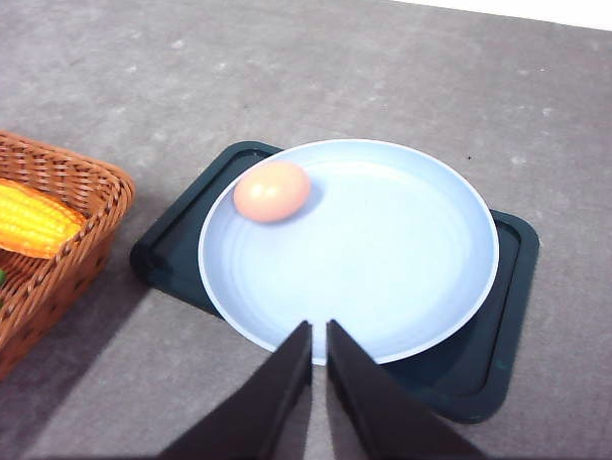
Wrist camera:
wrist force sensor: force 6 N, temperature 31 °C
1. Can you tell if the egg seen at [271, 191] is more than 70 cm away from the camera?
Nope.
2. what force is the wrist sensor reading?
6 N
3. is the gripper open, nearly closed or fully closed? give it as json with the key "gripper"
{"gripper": "nearly closed"}
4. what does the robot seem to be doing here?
probably moving food between the plate and basket
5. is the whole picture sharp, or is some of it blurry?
the dark fingers at the bottom are blurry, but the rest is fairly clear.
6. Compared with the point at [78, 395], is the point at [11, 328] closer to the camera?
Yep.
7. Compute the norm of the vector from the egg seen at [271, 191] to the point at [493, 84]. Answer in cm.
29.2 cm.
